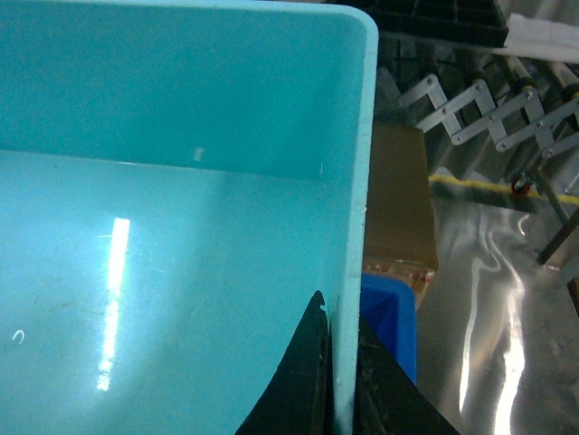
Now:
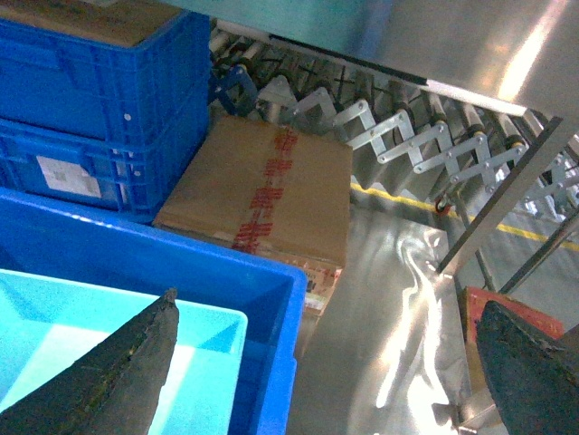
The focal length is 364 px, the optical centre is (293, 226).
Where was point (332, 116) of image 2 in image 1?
[396, 98]
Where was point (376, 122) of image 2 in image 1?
[448, 98]
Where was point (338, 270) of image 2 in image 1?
[430, 273]
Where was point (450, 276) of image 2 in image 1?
[557, 268]
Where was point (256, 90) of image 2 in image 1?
hidden
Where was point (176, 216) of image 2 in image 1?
hidden
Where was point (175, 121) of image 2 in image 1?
hidden
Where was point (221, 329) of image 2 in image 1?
hidden
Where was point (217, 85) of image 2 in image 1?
hidden
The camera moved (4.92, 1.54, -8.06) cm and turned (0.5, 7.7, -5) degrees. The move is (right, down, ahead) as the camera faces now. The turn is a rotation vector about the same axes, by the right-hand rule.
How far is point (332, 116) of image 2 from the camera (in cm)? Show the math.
Same point in image 1: (396, 98)
Lens distortion: small
Corrected for the turn = (396, 98) rotated by (-0.5, -7.7, 5) degrees = (355, 112)
Parallax in x = 355 − 332 = 23 px
Pixels from centre = 355 − 293 = 62 px
Depth = (focal length × move right − pixels from centre × move ahead) / parallax = (364 × 4.92 − 62 × (-8.06)) / 23 = (1790.88 − (-499.72)) / 23 = 2290.6 / 23 = 99.6 cm
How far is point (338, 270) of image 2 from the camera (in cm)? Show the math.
Same point in image 1: (430, 273)
Lens distortion: small
Corrected for the turn = (430, 273) rotated by (-0.5, -7.7, 5) degrees = (372, 284)
Parallax in x = 372 − 338 = 34 px
Pixels from centre = 372 − 293 = 79 px
Depth = (focal length × move right − pixels from centre × move ahead) / parallax = (364 × 4.92 − 79 × (-8.06)) / 34 = (1790.88 − (-636.74)) / 34 = 2427.62 / 34 = 71.4 cm
